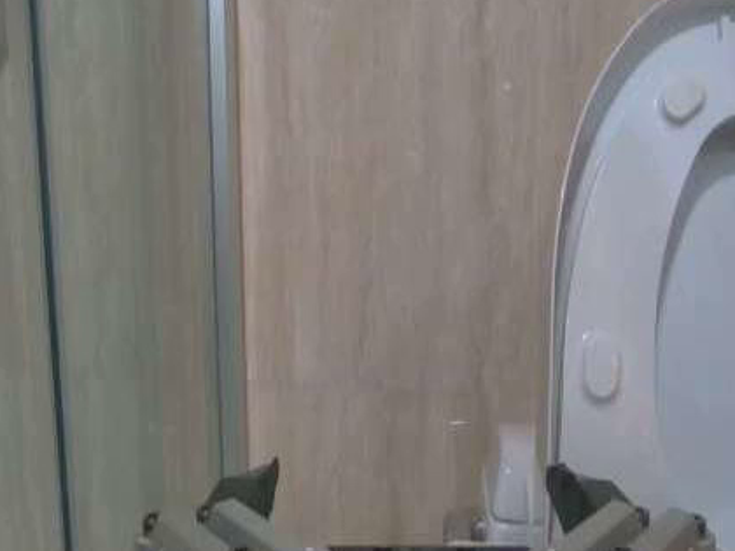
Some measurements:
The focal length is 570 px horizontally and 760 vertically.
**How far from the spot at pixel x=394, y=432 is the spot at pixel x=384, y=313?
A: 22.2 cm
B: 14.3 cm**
B: 14.3 cm

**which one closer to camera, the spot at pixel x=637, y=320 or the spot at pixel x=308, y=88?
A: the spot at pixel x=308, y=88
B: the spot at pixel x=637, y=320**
B: the spot at pixel x=637, y=320

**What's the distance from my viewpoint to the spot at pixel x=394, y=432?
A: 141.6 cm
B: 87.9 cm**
B: 87.9 cm

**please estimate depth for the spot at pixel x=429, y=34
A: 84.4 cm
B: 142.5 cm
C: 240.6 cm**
A: 84.4 cm

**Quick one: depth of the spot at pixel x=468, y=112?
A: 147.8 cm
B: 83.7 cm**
B: 83.7 cm

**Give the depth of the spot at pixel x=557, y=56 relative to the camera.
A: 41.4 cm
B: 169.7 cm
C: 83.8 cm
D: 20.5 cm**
C: 83.8 cm

